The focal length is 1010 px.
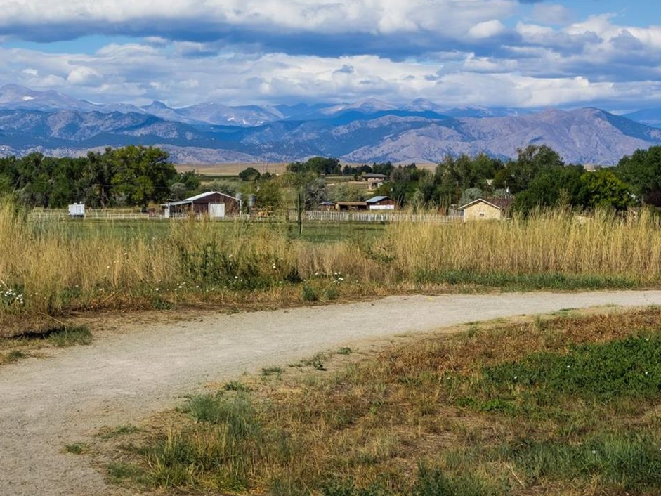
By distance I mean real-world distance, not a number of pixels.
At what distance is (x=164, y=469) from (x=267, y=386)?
338 cm

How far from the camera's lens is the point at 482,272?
69.8ft

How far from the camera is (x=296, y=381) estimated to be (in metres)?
10.7

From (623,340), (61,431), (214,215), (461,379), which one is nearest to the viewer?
(61,431)

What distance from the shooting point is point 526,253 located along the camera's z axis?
73.7 ft

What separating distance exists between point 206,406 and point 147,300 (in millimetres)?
7162

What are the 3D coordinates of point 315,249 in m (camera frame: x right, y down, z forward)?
(-0.33, 0.02, 20.87)

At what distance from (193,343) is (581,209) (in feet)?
56.0

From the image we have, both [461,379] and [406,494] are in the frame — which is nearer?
[406,494]

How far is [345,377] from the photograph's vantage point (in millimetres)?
10781

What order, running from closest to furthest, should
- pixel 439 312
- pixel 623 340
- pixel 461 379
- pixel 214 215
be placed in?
pixel 461 379 → pixel 623 340 → pixel 439 312 → pixel 214 215

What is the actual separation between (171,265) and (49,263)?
2.49 m

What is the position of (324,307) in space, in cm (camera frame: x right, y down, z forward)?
(-11, 97, 1658)

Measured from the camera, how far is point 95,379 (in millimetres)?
10608

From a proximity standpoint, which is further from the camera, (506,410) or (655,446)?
(506,410)

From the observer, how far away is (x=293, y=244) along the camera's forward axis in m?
20.0

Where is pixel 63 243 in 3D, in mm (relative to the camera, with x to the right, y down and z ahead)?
(-4881, -78, 18119)

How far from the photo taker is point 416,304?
1708cm

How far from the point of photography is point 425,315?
15.8 m

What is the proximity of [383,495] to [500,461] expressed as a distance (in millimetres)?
1275

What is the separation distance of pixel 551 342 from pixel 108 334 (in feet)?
18.9

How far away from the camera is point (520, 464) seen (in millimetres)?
7491

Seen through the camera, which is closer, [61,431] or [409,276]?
[61,431]
